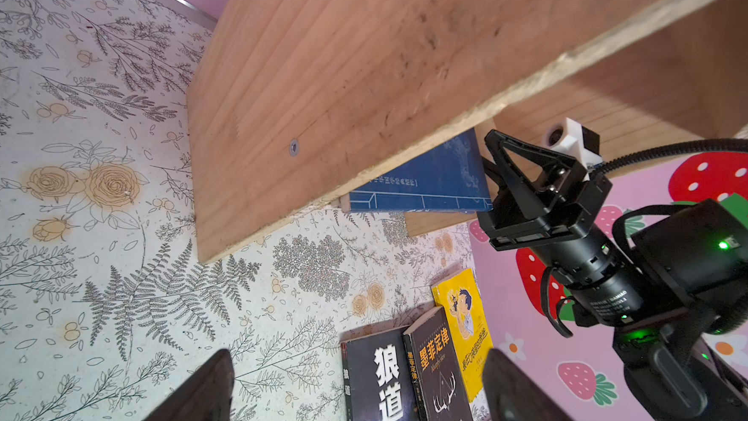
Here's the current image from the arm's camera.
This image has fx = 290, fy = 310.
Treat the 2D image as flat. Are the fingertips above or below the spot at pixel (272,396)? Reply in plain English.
The fingertips appear above the spot at pixel (272,396) in the 2D image.
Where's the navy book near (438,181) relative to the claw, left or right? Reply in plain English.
It's right for the navy book near (438,181).
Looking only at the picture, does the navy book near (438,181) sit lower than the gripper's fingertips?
No.
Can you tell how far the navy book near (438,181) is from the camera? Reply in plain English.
About 9.0 in.
